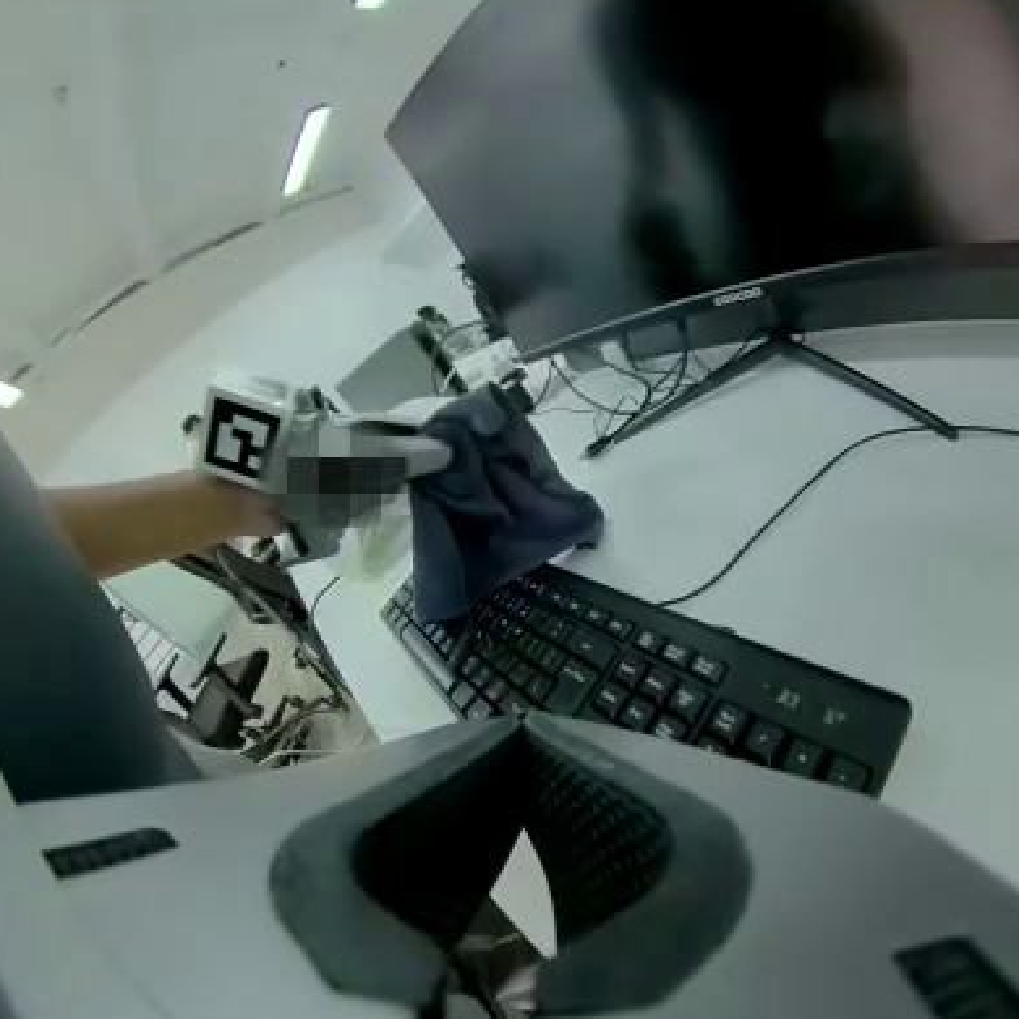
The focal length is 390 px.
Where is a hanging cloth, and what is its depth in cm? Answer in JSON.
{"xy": [492, 505], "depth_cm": 31.7}
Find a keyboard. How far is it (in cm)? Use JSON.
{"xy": [662, 670], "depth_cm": 20.1}
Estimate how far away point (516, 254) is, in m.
0.400
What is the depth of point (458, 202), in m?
0.385
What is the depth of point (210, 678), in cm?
116.6
